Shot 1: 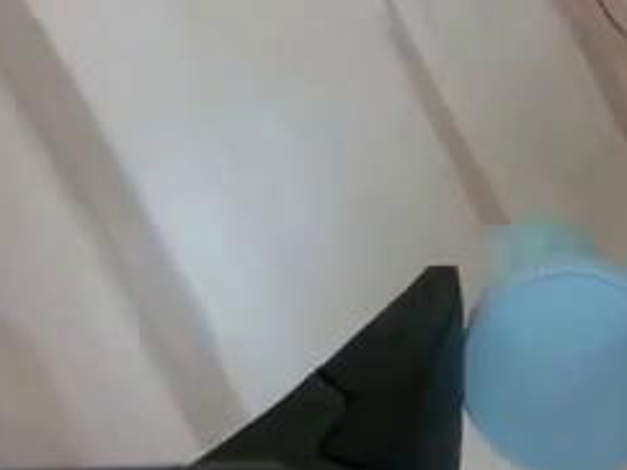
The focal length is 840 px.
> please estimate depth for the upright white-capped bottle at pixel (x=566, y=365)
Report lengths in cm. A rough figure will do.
about 9 cm
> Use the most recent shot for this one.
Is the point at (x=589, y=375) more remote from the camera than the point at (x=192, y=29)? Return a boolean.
false
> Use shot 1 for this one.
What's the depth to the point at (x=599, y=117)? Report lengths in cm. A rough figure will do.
about 17 cm
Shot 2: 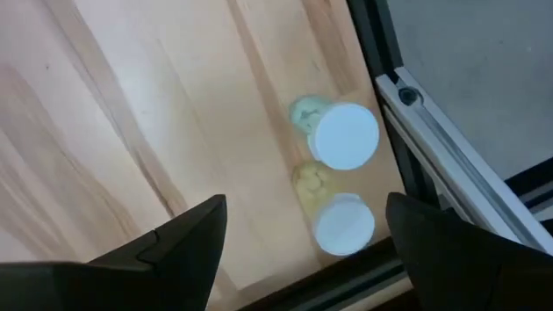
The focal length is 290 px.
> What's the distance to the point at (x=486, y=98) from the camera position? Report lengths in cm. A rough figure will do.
about 18 cm
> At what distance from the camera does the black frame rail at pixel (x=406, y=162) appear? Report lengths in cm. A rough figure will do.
about 18 cm
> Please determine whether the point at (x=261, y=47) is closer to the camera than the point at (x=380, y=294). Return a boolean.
true
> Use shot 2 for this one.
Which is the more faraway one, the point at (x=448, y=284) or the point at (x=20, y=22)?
the point at (x=20, y=22)
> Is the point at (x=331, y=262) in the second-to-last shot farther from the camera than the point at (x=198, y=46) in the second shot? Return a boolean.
true
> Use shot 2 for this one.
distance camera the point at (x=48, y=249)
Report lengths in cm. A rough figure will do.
about 16 cm
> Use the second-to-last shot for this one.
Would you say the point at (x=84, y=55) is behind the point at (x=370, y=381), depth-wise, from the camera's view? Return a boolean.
true
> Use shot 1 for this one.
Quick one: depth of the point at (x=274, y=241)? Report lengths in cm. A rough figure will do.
about 19 cm
